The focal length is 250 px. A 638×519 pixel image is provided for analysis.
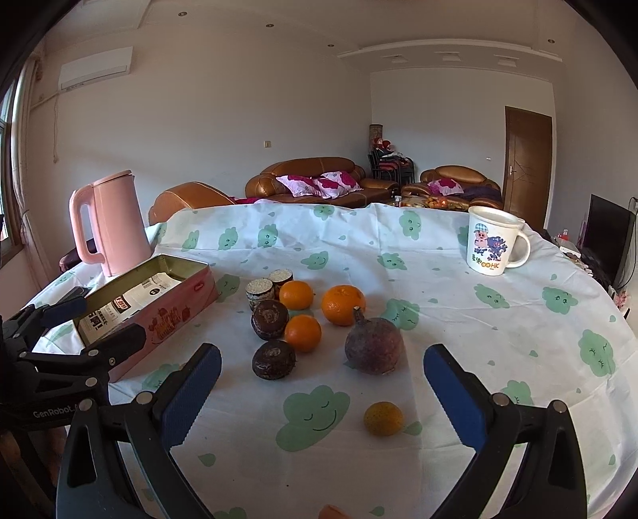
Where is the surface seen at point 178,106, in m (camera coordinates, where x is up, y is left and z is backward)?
(1.743, 1.487, -1.753)

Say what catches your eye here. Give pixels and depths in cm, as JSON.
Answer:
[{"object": "cloud-print cloth", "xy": [359, 248], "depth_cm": 44.3}, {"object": "cartoon mug", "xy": [493, 246], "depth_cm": 31.3}, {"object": "dark fruit", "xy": [274, 359], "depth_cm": 18.8}, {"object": "yellow fruit", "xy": [383, 418], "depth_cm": 14.1}, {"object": "purple fruit", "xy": [374, 346], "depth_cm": 17.8}]

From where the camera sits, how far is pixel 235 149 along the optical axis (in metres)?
2.454

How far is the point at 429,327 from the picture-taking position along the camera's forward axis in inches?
9.55

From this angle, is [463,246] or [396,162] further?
[396,162]

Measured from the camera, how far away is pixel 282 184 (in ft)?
8.403

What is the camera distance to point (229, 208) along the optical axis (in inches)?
21.03

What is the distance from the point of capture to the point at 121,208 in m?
0.371

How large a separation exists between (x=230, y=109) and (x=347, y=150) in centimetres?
219.0

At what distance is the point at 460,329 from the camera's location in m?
0.235

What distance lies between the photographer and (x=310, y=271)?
36.9 centimetres

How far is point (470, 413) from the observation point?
6.0 cm

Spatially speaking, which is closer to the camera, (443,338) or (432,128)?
(443,338)

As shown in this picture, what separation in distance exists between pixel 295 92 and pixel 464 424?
3765 millimetres

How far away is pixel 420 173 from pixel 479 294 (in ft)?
14.312

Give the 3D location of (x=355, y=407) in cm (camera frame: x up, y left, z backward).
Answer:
(-10.2, -2.6, -16.9)

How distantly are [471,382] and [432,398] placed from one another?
11.7 centimetres

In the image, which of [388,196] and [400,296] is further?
[388,196]
